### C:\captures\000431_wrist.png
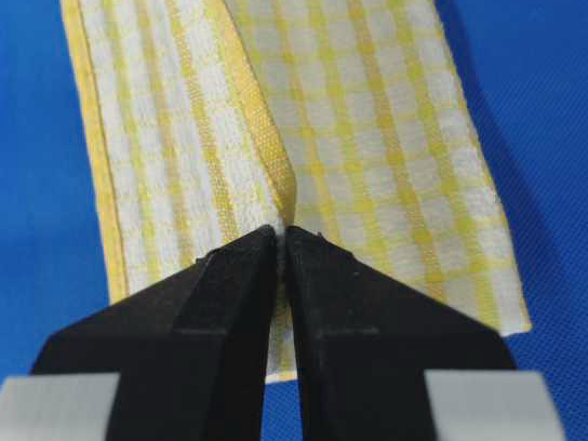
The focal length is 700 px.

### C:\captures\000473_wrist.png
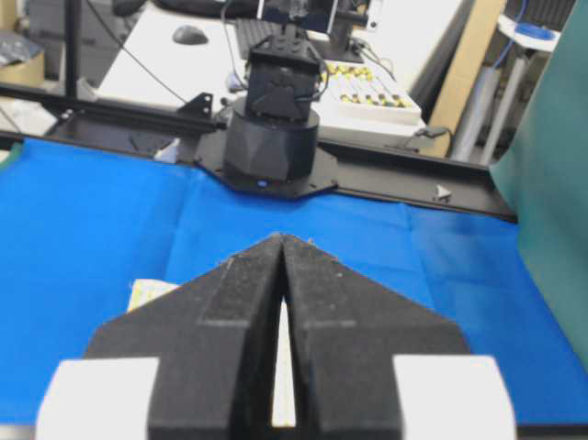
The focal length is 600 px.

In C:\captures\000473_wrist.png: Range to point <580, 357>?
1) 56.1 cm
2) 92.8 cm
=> 1
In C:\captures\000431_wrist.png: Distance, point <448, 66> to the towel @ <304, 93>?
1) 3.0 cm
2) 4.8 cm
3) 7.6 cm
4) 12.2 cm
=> 2
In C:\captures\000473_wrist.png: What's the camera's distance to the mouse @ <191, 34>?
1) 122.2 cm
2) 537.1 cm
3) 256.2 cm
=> 1
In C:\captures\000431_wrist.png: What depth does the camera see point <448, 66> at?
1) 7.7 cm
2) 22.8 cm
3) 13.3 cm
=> 2
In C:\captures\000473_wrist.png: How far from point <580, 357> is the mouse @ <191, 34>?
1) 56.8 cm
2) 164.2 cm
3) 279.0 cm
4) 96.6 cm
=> 4
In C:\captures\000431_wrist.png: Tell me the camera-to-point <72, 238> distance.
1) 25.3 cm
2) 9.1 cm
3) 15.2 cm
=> 1
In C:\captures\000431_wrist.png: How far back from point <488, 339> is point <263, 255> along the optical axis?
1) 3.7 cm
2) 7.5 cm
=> 1
